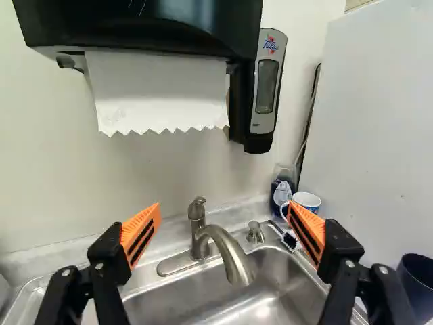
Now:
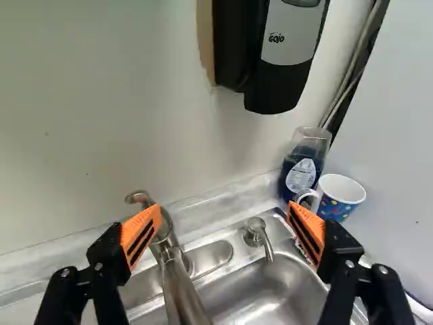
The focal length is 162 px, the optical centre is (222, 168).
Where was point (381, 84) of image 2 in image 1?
[317, 139]
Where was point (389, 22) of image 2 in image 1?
[315, 110]
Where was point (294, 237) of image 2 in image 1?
[282, 237]
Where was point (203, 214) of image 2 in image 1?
[218, 220]
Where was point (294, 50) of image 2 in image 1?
[264, 128]
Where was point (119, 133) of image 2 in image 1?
[180, 162]
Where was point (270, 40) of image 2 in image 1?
[253, 125]
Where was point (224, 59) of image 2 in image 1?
[234, 130]
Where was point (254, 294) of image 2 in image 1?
[255, 288]
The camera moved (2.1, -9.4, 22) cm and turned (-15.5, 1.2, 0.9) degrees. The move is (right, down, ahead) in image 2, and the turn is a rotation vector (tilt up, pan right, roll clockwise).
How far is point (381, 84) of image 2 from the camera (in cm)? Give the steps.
Same point in image 1: (317, 139)
Lens distortion: too large to triangulate
Depth by eye ≈ 27.7 cm
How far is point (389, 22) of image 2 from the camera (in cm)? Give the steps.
Same point in image 1: (315, 110)
Lens distortion: too large to triangulate
Depth by eye ≈ 24.4 cm
